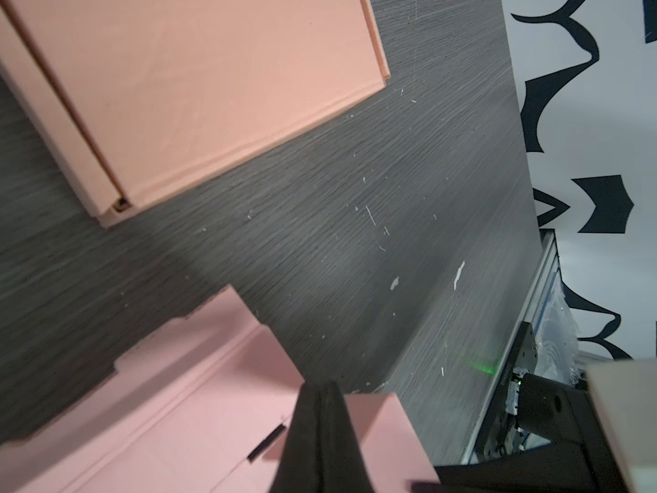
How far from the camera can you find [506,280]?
1.369 feet

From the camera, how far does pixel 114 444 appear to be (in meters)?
0.108

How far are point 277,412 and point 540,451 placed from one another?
0.411 ft

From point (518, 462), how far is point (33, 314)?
0.210m

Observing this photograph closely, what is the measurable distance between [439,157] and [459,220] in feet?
0.227

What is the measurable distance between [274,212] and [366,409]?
9.9cm

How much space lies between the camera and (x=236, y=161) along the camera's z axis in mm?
105

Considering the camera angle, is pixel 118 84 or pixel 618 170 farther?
pixel 618 170

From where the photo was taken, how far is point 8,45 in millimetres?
65

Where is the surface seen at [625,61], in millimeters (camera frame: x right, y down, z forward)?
(394, -230, 406)

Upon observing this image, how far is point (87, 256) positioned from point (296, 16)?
12.0cm

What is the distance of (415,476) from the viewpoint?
163mm

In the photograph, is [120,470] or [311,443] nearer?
[311,443]

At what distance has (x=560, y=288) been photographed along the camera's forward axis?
0.586 m

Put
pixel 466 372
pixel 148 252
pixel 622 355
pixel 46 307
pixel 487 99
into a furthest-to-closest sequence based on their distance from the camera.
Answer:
pixel 622 355 → pixel 487 99 → pixel 466 372 → pixel 148 252 → pixel 46 307

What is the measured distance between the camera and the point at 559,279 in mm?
594

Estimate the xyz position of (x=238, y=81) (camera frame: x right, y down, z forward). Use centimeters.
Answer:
(-3.2, -5.5, 10.4)

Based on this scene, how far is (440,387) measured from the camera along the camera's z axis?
0.298 m

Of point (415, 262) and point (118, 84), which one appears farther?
point (415, 262)

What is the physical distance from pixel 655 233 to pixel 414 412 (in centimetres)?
50.2

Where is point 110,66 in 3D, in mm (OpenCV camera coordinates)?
(-59, -46, 78)

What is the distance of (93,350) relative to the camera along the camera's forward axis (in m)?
0.114

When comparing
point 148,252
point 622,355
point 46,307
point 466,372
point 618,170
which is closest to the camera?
point 46,307
